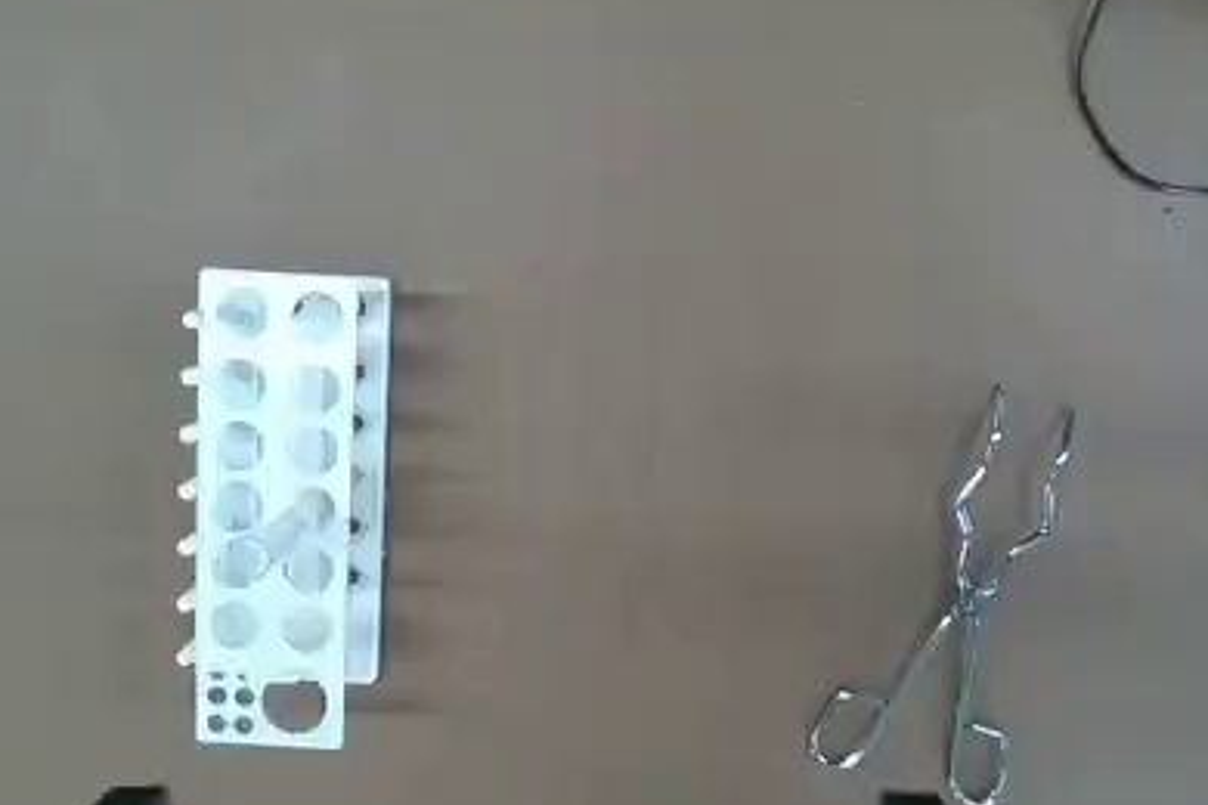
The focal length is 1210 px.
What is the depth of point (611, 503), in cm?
65.0
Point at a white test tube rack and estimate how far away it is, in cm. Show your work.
Location: (289, 512)
Endpoints: (278, 744), (290, 274)
Apparent size = √((290 - 278)² + (744 - 274)²) = 470 px
Physical size ≈ 21.9 cm
Distance = focal length × physical size / apparent size = 1210 × 21.9 / 470 = 56.4 cm
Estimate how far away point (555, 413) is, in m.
0.64
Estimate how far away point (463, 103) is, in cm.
62.4
